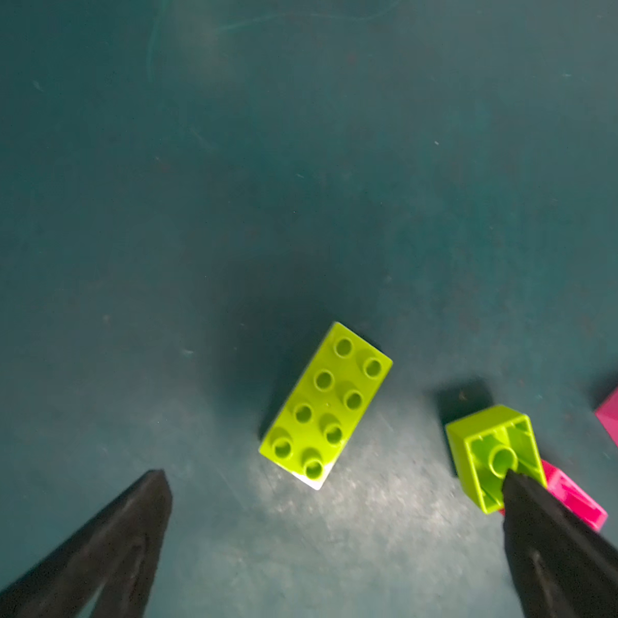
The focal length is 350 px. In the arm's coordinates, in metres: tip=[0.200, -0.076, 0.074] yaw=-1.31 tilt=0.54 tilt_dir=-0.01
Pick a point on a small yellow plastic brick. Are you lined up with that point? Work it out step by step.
Small yellow plastic brick: at (314, 426)
Going straight down, the gripper lands at: (318, 431)
Gap right in the picture ≈ -0.002 m
Gap up in the picture ≈ 0.001 m
Picture right, in the arm's axes = (cos(yaw), sin(yaw)) = (cos(-1.31), sin(-1.31)) = (0.258, -0.966)
Picture up, in the arm's axes = (-sin(yaw), cos(yaw)) = (0.966, 0.258)
Move = gap right · picture right + gap up · picture up = -0.002 · (0.258, -0.966) + 0.001 · (0.966, 0.258) = (0.000, 0.002) m
Goal = tip + move = (0.200, -0.076) + (0.000, 0.002) = (0.200, -0.074) m
Length of the move = √(0.000² + 0.002²) = 0.002 m
Lined up (within 0.02 m)? 0.002 < 0.02, so yes
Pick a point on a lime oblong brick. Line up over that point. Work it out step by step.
Lime oblong brick: at (493, 441)
Going straight down, the gripper lands at: (318, 431)
Gap right in the picture ≈ 0.076 m
Gap up in the picture ≈ -0.006 m
Picture right, in the arm's axes = (cos(yaw), sin(yaw)) = (cos(-1.31), sin(-1.31)) = (0.258, -0.966)
Picture up, in the arm's axes = (-sin(yaw), cos(yaw)) = (0.966, 0.258)
Move = gap right · picture right + gap up · picture up = 0.076 · (0.258, -0.966) + (-0.006) · (0.966, 0.258) = (0.014, -0.075) m
Goal = tip + move = (0.200, -0.076) + (0.014, -0.075) = (0.214, -0.151) m
Length of the move = √(0.014² + (-0.075)²) = 0.076 m
Lined up before the move (within 0.02 m)? 0.076 ≥ 0.02, so no
